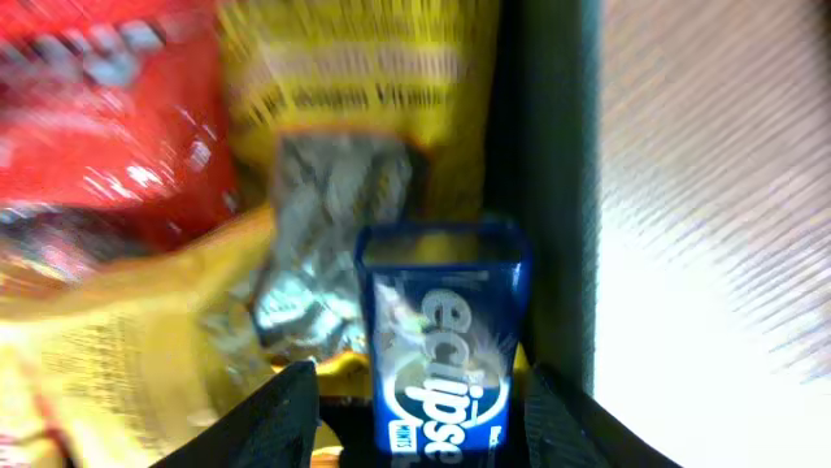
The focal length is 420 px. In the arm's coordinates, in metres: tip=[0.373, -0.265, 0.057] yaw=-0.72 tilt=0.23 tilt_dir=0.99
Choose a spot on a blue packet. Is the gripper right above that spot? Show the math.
Blue packet: at (443, 272)
Spot straight below the gripper: (413, 384)
Gap right in the picture ≈ 0.006 m
Gap up in the picture ≈ 0.028 m
Picture right, in the arm's axes = (cos(yaw), sin(yaw)) = (cos(-0.72), sin(-0.72)) = (0.752, -0.659)
Picture up, in the arm's axes = (-sin(yaw), cos(yaw)) = (0.659, 0.752)
Move = gap right * picture right + gap up * picture up = 0.006 * (0.752, -0.659) + 0.028 * (0.659, 0.752) = (0.023, 0.017) m
Target = tip + move = (0.373, -0.265) + (0.023, 0.017) = (0.396, -0.248) m
Length of the move = sqrt(0.023^2 + 0.017^2) = 0.029 m
Lined up (within 0.02 m)? 0.029 >= 0.02, so no
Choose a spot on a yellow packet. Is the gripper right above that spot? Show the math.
Yellow packet: at (359, 77)
Spot straight below the gripper: (413, 384)
Gap right in the picture ≈ -0.015 m
Gap up in the picture ≈ 0.068 m
Picture right, in the arm's axes = (cos(yaw), sin(yaw)) = (cos(-0.72), sin(-0.72)) = (0.752, -0.659)
Picture up, in the arm's axes = (-sin(yaw), cos(yaw)) = (0.659, 0.752)
Move = gap right * picture right + gap up * picture up = -0.015 * (0.752, -0.659) + 0.068 * (0.659, 0.752) = (0.034, 0.061) m
Target = tip + move = (0.373, -0.265) + (0.034, 0.061) = (0.407, -0.204) m
Length of the move = sqrt(0.034^2 + 0.061^2) = 0.070 m
Lined up (within 0.02 m)? 0.070 >= 0.02, so no
